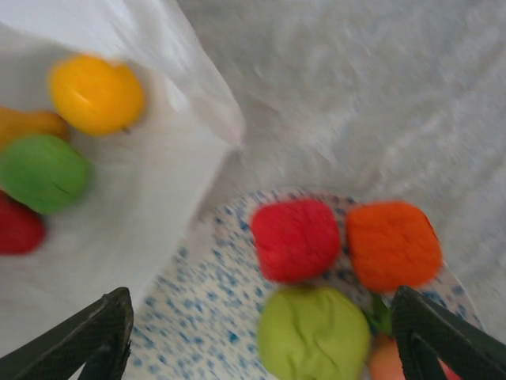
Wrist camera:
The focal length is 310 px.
Of the green fruit at (44, 173) and the red fruit at (296, 233), the one with less distance to the fingertips is the red fruit.
The Euclidean distance from the gripper fingertips to the yellow pear is 0.312 m.
